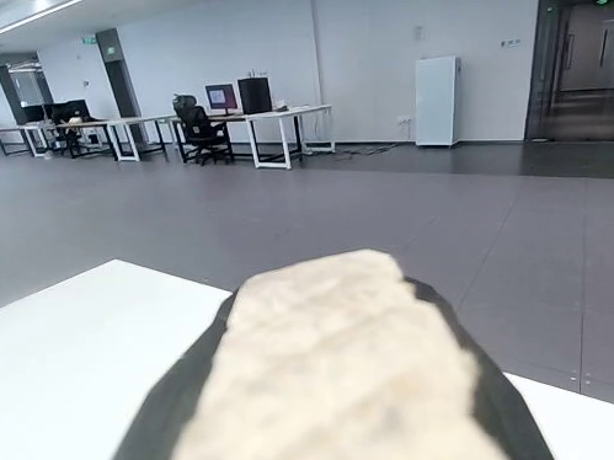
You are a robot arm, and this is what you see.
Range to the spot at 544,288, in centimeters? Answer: About 165.8 cm.
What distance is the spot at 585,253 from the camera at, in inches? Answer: About 75.5 in.
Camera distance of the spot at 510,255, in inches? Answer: About 78.6 in.
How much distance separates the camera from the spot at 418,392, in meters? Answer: About 0.053 m.
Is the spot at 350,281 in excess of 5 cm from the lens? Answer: Yes.
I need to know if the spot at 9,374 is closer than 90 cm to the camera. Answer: Yes.
